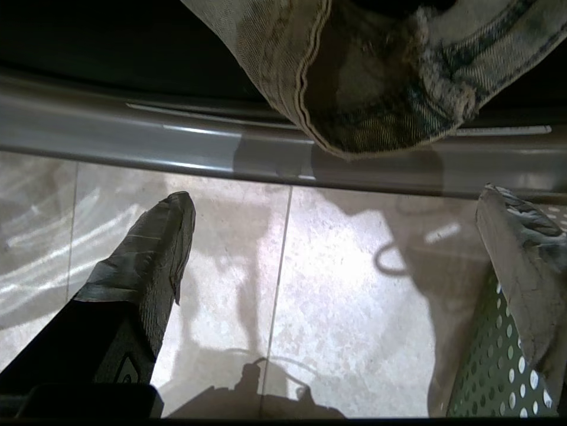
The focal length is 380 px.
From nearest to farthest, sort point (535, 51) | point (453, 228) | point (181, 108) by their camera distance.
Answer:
point (535, 51), point (181, 108), point (453, 228)

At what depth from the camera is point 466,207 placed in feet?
1.754

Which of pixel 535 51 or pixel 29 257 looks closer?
pixel 535 51

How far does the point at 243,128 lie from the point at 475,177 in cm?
14.4

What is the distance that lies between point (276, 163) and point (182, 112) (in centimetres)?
6.6

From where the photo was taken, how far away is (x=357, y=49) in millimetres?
148

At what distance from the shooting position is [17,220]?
2.083 ft

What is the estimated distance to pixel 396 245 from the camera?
548 millimetres

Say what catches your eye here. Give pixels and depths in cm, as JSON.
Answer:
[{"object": "floor", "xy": [303, 308], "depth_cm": 57.5}, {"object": "jeans", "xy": [374, 89], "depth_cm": 15.1}]

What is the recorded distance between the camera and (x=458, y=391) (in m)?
0.514

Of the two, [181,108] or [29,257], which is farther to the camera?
[29,257]

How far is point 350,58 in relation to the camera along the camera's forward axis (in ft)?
0.486

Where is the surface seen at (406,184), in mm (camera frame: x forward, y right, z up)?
(241, 79, 18)

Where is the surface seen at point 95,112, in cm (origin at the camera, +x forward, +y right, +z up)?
(24.2, -11.6, 6.2)

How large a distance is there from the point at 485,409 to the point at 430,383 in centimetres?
13.5

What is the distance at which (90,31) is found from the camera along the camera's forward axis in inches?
7.16

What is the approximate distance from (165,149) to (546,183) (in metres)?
0.234

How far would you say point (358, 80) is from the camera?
0.493ft
